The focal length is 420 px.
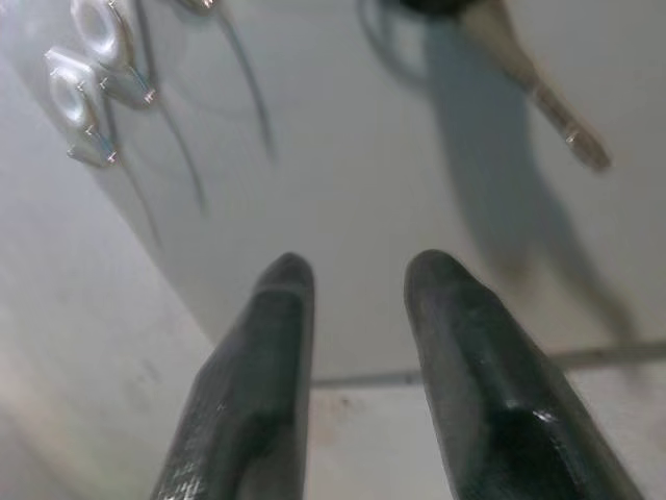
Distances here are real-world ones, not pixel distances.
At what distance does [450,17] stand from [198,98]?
11.8 centimetres

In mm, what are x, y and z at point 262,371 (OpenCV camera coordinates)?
(-10, 18, 60)

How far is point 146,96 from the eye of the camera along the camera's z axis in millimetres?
206

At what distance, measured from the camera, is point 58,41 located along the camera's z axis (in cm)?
22.8

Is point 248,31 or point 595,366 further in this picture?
point 248,31

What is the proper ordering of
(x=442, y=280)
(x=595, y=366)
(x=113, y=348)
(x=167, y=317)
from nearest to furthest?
(x=442, y=280) < (x=595, y=366) < (x=167, y=317) < (x=113, y=348)

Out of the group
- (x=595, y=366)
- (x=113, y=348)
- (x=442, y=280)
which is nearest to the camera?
(x=442, y=280)

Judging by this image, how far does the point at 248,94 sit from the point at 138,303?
9.43 inches

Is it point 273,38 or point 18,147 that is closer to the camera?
point 273,38

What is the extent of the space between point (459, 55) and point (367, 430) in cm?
18.8

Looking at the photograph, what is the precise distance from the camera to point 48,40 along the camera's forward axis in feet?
0.77

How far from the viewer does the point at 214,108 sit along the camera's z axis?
0.596 feet

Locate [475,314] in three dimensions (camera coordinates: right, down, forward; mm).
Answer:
(23, 11, 69)

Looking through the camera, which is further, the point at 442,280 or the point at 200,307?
the point at 200,307

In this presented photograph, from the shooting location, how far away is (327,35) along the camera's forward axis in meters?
0.13

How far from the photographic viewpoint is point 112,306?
1.255ft

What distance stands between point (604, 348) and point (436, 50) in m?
0.10

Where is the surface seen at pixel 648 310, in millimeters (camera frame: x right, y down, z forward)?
(87, 18, 114)

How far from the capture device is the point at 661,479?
137 millimetres

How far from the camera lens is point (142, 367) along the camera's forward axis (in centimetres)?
40.5

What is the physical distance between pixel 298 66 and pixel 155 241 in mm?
172

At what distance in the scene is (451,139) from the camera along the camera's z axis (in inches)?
4.92

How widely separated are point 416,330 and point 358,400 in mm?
137
